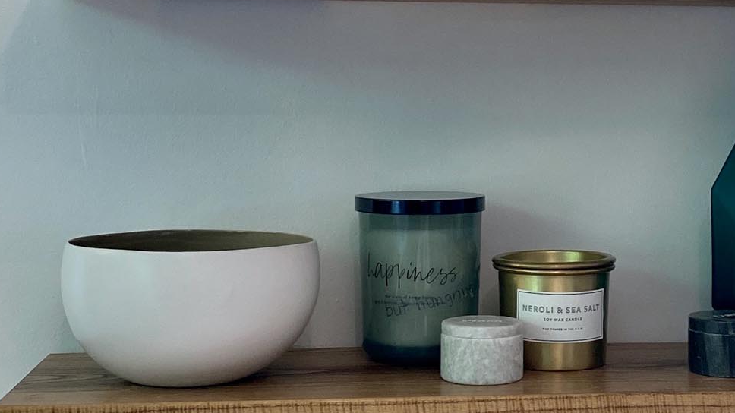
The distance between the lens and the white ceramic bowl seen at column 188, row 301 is 114 cm.
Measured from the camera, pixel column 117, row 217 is 131 cm away.
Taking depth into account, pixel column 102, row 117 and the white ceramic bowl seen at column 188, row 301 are 22 cm apart.
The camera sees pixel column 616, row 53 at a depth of 135 cm.
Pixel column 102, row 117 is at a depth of 131 cm.
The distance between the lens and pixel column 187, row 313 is 115 cm.
